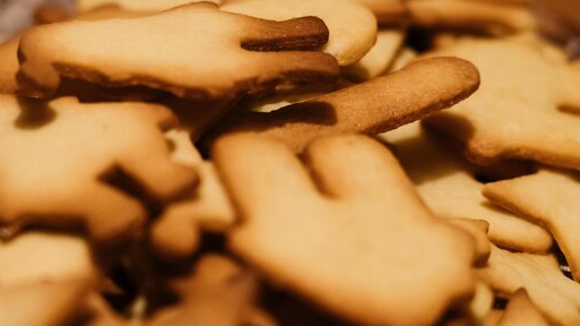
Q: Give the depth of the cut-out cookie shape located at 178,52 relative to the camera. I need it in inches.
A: approx. 10.4 in
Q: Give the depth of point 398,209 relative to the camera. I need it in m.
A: approx. 0.249 m
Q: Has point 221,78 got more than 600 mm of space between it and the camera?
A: no
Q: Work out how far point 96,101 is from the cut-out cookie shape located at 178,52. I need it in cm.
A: approx. 2.2 cm
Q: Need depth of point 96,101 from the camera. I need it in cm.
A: approx. 27.1 cm
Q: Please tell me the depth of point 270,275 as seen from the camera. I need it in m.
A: approx. 0.234 m
